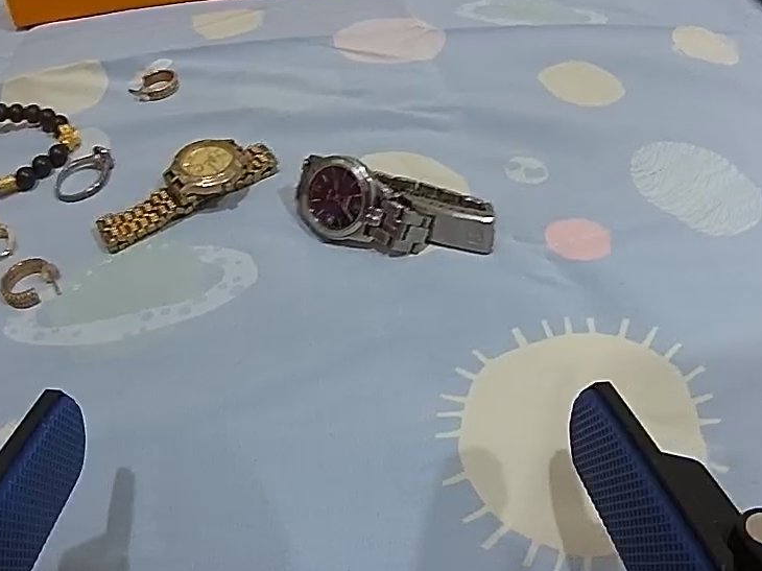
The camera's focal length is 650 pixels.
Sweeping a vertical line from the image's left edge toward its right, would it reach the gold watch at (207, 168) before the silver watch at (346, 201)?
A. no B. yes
B

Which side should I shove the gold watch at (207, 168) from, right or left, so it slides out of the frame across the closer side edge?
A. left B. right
B

